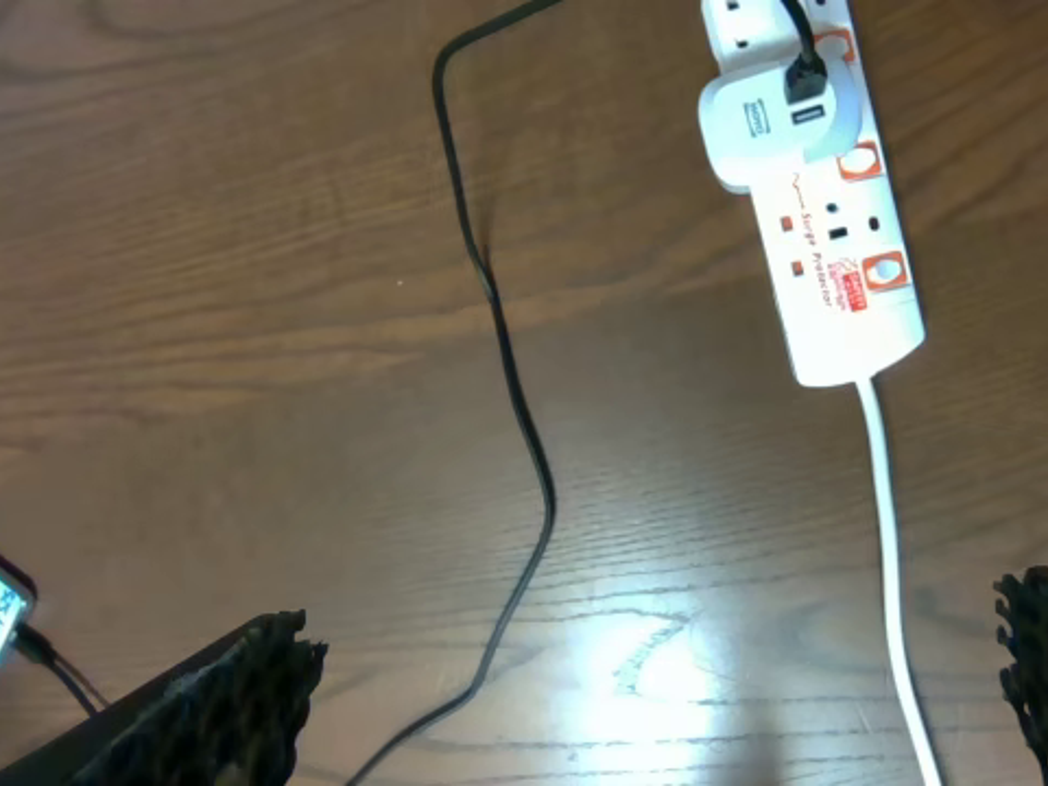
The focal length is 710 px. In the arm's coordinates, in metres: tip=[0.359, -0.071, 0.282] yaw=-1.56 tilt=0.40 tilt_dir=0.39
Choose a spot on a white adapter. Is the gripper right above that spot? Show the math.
White adapter: at (793, 151)
Going straight down, the gripper lands at: (715, 424)
Offset right in the picture ≈ 0.034 m
Offset up in the picture ≈ 0.127 m
Picture right, in the arm's axes = (cos(yaw), sin(yaw)) = (cos(-1.56), sin(-1.56)) = (0.011, -1.000)
Picture up, in the arm's axes = (-sin(yaw), cos(yaw)) = (1.000, 0.011)
Move = offset right × picture right + offset up × picture up = 0.034 × (0.011, -1.000) + 0.127 × (1.000, 0.011) = (0.127, -0.033) m
New position = tip + move = (0.359, -0.071) + (0.127, -0.033) = (0.486, -0.104) m
Length of the move = √(0.127² + (-0.033)²) = 0.131 m
Lined up (within 0.02 m)? 0.131 ≥ 0.02, so no
